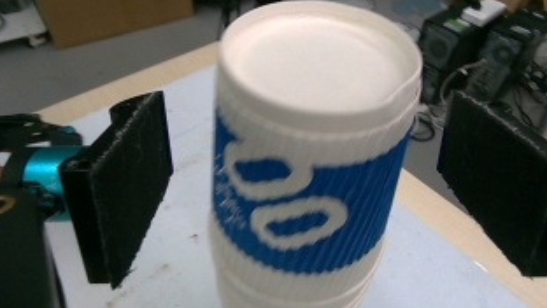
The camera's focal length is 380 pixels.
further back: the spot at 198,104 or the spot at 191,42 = The spot at 191,42.
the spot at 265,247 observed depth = 13.0cm.
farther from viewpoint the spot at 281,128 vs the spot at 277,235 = The spot at 277,235.
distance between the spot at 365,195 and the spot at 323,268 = 3.5cm.
